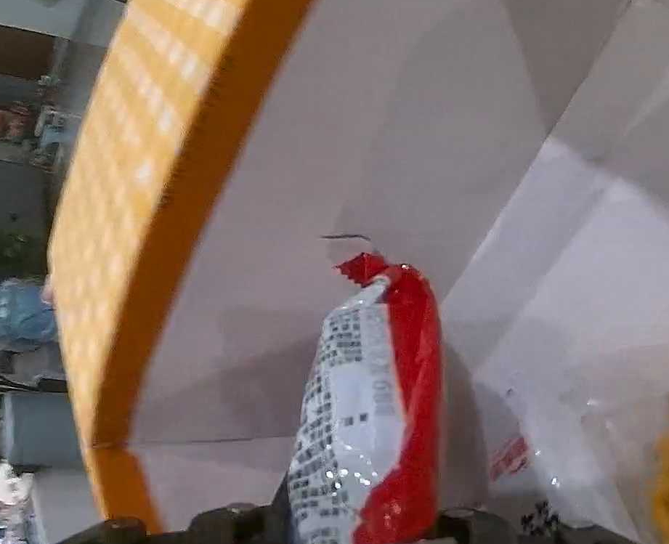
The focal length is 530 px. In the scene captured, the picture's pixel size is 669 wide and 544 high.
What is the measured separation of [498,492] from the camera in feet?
0.557

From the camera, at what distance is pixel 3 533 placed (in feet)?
4.604

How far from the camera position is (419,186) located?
0.507ft

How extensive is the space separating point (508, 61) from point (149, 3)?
2.237 ft

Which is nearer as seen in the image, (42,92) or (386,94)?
(386,94)

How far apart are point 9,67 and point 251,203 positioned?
5543 mm

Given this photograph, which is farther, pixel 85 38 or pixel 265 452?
pixel 85 38

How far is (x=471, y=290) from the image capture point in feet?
0.628

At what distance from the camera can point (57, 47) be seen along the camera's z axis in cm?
431.1

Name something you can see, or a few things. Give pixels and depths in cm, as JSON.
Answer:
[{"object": "orange box", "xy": [245, 110], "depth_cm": 11.8}, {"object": "red-and-white snack packet", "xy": [372, 412], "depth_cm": 9.3}]

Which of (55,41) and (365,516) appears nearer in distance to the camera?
(365,516)

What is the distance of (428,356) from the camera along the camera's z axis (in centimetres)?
10.1

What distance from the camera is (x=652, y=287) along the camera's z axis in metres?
0.142

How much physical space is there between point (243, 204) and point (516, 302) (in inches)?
3.90

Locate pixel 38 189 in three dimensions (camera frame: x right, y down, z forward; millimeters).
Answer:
(-1960, -614, 3228)

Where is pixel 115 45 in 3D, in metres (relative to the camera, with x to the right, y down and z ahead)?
(-0.350, -0.378, 0.781)

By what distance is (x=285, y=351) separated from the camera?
167 mm

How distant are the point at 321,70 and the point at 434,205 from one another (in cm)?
5.9
